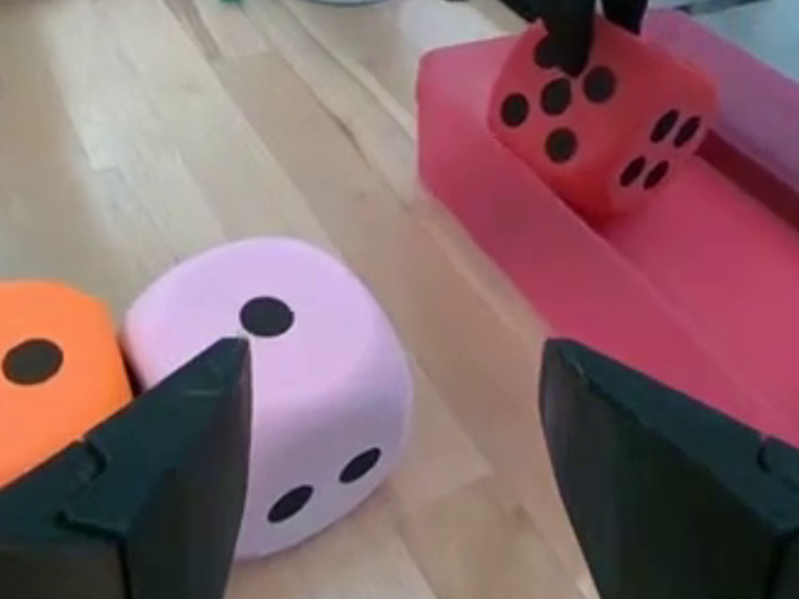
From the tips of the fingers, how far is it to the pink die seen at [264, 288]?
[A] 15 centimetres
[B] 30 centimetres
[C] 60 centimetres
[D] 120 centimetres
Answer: [A] 15 centimetres
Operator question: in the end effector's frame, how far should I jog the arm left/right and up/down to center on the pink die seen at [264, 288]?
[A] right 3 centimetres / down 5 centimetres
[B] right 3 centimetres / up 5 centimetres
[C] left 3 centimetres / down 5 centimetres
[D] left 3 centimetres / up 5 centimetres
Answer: [C] left 3 centimetres / down 5 centimetres
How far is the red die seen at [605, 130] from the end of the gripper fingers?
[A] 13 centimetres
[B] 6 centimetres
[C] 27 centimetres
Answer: [C] 27 centimetres
